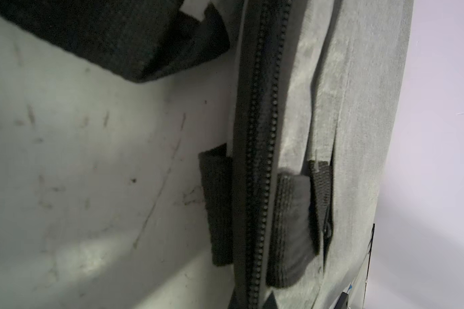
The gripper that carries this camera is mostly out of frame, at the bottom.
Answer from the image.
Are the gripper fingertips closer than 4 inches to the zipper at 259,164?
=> Yes.
